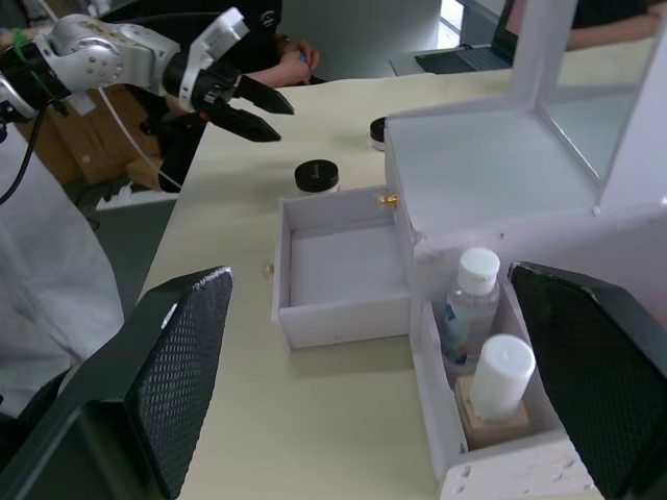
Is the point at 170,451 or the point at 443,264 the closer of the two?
the point at 170,451

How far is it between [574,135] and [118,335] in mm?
346

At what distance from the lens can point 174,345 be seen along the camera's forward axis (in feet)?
0.223

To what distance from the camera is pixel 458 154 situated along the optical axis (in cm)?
31.5

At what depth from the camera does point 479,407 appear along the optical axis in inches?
8.43

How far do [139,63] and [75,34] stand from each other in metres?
0.056

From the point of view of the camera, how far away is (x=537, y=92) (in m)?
0.353

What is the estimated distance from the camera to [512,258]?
26.5cm

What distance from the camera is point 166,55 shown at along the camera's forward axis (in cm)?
41.3

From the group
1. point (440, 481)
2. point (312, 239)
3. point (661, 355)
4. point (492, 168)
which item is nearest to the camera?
point (661, 355)

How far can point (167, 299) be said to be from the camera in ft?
0.236

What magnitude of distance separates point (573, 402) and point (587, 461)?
0.034ft

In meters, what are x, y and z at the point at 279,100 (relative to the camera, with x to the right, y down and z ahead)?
(-0.063, -0.173, 0.491)

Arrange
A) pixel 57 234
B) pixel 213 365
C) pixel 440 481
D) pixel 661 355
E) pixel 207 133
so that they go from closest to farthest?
pixel 661 355
pixel 213 365
pixel 440 481
pixel 207 133
pixel 57 234

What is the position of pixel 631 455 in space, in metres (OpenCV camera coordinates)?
(0.048, 0.034, 0.064)

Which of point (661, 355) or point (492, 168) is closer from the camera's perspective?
point (661, 355)

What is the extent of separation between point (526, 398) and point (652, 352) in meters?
0.198

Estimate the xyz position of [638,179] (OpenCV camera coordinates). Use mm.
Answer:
(174, -37, 229)

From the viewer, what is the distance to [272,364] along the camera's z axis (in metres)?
0.330

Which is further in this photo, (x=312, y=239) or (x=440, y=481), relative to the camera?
(x=312, y=239)

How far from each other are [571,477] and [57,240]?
3.076ft

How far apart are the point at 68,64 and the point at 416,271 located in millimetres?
375

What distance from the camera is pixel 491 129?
339mm
